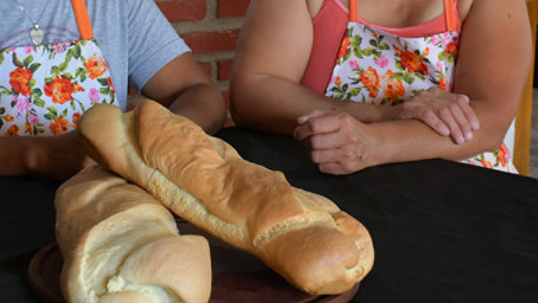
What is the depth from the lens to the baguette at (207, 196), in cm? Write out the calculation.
Opposite edges: (88, 109), (366, 276)
Actual size across the view ≈ 30.7 cm
Size in the image = √((366 − 88)² + (276 − 109)²) = 324 px
Focal length ≈ 980 px
Depth = focal length × actual size / size in the image = 980 × 30.7 / 324 = 92.9 cm
